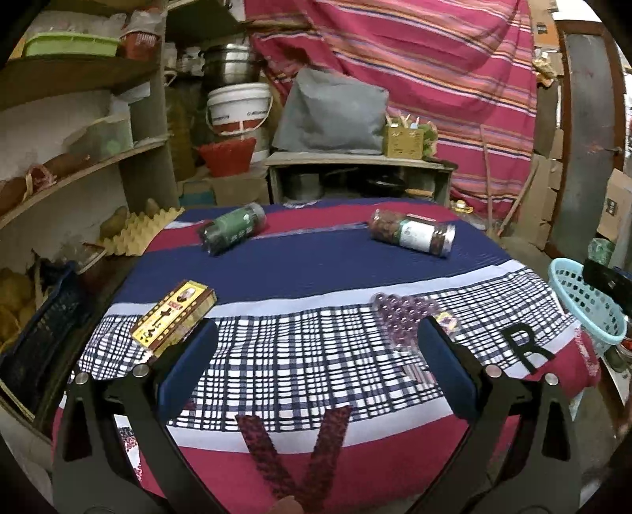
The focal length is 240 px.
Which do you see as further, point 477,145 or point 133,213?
point 477,145

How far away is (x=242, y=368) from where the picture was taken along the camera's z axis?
217 mm

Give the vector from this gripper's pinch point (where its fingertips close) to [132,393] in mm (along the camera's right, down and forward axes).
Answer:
(-57, 9, -80)

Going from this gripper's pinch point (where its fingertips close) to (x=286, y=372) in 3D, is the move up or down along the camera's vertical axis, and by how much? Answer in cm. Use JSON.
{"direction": "down", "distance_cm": 8.3}

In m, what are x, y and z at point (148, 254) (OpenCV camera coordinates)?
(-0.343, 0.006, 0.414)

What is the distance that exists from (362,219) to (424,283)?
0.216 meters

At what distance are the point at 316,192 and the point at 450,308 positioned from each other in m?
0.841

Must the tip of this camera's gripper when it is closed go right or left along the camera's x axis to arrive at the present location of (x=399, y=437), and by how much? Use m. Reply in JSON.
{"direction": "right", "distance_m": 0.069}

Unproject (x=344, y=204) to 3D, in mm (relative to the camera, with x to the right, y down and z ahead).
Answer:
(64, -110, 556)

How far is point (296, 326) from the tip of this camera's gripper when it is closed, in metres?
0.147

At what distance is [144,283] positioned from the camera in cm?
33.2

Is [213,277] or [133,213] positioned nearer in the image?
[213,277]

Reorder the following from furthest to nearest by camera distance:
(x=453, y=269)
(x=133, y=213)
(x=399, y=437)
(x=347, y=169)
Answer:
(x=347, y=169) → (x=133, y=213) → (x=453, y=269) → (x=399, y=437)

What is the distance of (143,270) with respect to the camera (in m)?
0.367

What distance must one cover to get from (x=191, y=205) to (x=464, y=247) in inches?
33.74

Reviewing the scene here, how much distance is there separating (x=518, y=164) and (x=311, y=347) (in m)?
1.849

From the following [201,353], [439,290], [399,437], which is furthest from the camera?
[439,290]

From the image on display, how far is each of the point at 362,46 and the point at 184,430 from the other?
57.32 inches

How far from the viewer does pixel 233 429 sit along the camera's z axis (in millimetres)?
161

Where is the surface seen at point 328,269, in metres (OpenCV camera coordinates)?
(0.017, 0.026, 0.367)

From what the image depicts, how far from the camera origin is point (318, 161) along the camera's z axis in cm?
85.2

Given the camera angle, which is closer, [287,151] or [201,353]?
[201,353]

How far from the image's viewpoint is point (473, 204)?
4.380 ft

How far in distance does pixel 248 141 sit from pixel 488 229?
4.999 ft

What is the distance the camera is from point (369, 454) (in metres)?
0.140

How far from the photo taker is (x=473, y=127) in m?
1.139

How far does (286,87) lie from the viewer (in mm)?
1052
